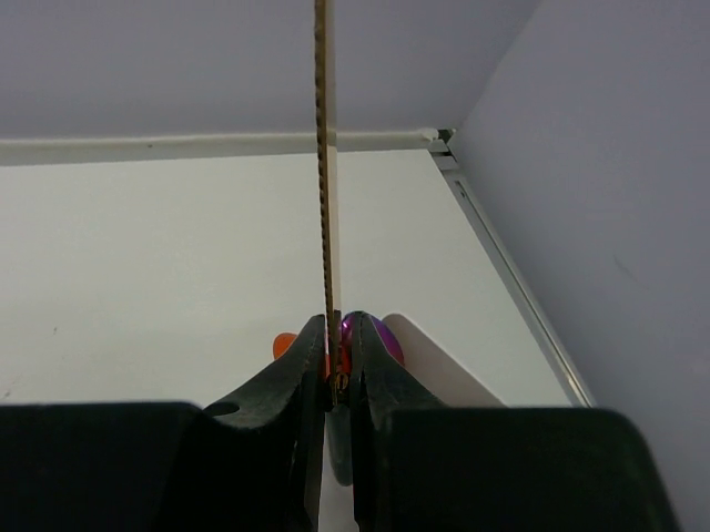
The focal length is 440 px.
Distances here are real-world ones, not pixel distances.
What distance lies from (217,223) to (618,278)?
37.0cm

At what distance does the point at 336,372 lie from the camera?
11.4 centimetres

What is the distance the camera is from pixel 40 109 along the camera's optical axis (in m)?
0.345

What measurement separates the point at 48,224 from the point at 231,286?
13.9 cm

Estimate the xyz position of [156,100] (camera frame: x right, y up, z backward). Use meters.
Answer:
(-0.174, 0.147, -0.378)

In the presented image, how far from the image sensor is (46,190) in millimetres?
334

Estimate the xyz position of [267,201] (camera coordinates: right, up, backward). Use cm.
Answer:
(-8.1, 6.2, -40.0)

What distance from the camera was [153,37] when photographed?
0.331 meters

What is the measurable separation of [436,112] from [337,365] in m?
0.482

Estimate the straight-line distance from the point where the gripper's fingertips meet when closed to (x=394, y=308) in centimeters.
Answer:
23.8

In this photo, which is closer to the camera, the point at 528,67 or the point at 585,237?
the point at 585,237

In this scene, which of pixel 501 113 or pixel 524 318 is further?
pixel 501 113

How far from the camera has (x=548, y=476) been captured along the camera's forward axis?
0.030m

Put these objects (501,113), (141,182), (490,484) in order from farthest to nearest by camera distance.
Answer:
(501,113)
(141,182)
(490,484)

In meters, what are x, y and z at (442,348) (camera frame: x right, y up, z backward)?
(0.042, -0.039, -0.219)

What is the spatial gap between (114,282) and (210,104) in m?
0.189

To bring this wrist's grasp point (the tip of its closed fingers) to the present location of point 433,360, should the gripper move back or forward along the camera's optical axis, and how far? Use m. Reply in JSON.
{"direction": "forward", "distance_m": 0.073}

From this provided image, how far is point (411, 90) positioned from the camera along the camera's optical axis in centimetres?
48.5

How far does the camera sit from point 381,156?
489mm

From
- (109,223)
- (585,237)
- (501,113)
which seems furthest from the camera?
(501,113)

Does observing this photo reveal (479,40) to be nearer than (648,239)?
No

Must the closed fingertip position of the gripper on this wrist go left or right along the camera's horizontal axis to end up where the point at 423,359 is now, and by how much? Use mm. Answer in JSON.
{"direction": "right", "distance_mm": 39}

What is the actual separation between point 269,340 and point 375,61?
292 millimetres

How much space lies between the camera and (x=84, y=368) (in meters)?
0.277

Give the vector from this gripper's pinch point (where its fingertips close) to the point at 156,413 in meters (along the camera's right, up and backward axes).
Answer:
(-0.010, 0.008, 0.116)

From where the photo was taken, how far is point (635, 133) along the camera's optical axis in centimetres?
38.1
